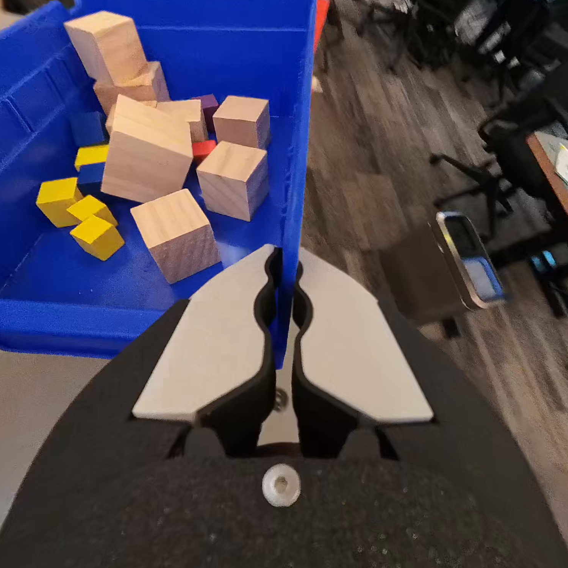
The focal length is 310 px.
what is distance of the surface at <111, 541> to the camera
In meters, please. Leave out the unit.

0.045

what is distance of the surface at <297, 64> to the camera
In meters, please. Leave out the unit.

0.280

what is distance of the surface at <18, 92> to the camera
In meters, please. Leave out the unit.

0.210

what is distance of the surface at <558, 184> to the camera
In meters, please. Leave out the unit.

1.060

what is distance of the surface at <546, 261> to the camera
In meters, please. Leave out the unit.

2.147

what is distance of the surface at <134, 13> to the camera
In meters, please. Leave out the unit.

0.264

